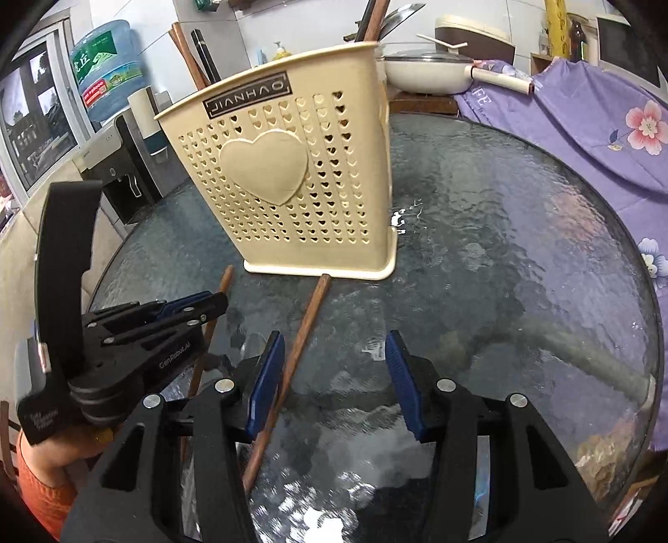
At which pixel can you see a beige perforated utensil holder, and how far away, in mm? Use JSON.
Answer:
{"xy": [292, 188], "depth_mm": 144}

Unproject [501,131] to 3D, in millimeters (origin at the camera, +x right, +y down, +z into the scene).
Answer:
(316, -259, 355)

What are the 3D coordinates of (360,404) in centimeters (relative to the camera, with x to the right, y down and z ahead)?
(1.6, 7.9, 13.5)

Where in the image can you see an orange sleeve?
(37, 492)

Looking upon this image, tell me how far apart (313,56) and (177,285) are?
247 mm

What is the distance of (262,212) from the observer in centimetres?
16.8

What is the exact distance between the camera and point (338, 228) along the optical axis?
164mm

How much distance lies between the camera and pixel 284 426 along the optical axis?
0.437ft

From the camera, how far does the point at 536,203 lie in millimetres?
215

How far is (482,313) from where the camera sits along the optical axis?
15.5 centimetres

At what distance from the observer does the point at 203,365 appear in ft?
0.56

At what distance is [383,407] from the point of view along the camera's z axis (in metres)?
0.13

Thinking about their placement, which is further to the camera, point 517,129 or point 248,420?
point 517,129

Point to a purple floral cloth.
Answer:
(605, 125)

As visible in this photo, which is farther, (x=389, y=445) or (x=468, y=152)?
(x=468, y=152)

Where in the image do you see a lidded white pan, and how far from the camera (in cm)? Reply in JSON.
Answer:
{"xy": [422, 70], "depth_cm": 49.6}

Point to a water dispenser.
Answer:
(125, 166)

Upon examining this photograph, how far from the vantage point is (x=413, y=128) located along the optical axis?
39.9cm

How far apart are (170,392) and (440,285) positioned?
0.746 ft

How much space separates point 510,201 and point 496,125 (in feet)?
1.54

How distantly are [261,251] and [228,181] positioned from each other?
0.229ft

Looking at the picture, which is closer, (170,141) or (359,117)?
(359,117)
